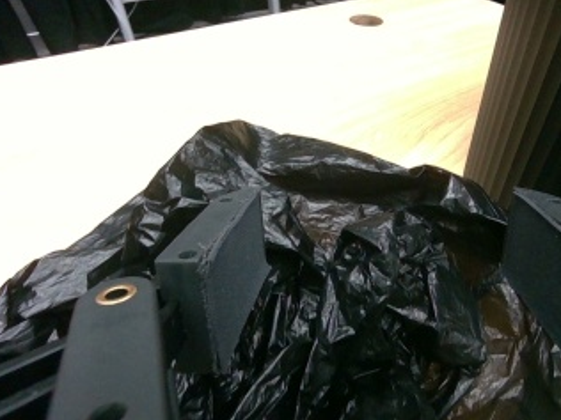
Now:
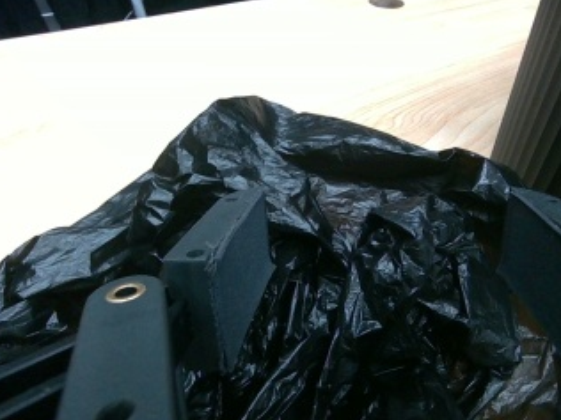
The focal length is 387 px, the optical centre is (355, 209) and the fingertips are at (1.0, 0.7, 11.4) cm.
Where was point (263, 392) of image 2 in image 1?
[249, 395]
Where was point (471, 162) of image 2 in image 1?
[439, 177]
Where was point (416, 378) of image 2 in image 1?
[390, 378]
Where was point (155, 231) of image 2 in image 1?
[147, 252]
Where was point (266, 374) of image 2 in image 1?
[253, 379]
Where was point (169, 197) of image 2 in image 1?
[160, 220]
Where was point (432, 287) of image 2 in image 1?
[404, 295]
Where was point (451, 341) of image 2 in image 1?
[422, 343]
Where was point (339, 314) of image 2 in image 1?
[318, 322]
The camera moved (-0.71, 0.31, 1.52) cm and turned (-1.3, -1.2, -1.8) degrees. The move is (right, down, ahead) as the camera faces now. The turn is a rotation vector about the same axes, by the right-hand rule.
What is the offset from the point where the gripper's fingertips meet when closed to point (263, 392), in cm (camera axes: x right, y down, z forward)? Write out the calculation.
Match in image 1: (249, 395)
Lens distortion: small
With the camera's turn undone = (249, 395) rotated by (1.3, 1.2, 1.8) degrees = (253, 380)
Disparity in y = 380 - 392 = -12 px
Pixels from centre = 380 - 209 = 171 px
Depth = (focal length · move down - pixels from centre · move ahead) / disparity = (387 · 0.31 - 171 · 1.52) / (-12) = (119.97 - 259.92) / (-12) = -139.95 / (-12) = 11.7 cm
Right of the camera = (x - centre x) · depth / focal length = (263 - 355) · 11.7 / 387 = -2.8 cm
Down from the camera = (y - centre y) · depth / focal length = (392 - 209) · 11.7 / 387 = 5.5 cm
Offset = (right, down, depth) - fingertips = (-2.8, 5.5, 11.7) - (1.0, 0.7, 11.4) = (-3.8, 4.8, 0.3) cm
Would closing now pinch that exact spot? no
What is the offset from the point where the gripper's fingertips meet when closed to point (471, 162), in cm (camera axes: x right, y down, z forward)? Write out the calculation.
Match in image 1: (439, 177)
Lens distortion: small
With the camera's turn undone = (439, 177) rotated by (1.3, 1.2, 1.8) degrees = (449, 171)
Disparity in x = 449 - 471 = -22 px
Pixels from centre = 449 - 355 = 94 px
Depth = (focal length · move right - pixels from centre · move ahead) / disparity = (387 · (-0.71) - 94 · 1.52) / (-22) = (-274.77 - 142.88) / (-22) = -417.65 / (-22) = 19.0 cm
Right of the camera = (x - centre x) · depth / focal length = (471 - 355) · 19.0 / 387 = 5.7 cm
Down from the camera = (y - centre y) · depth / focal length = (162 - 209) · 19.0 / 387 = -2.3 cm
Offset = (right, down, depth) - fingertips = (5.7, -2.3, 19.0) - (1.0, 0.7, 11.4) = (4.7, -3.0, 7.6) cm
Would closing now pinch that exact spot? no
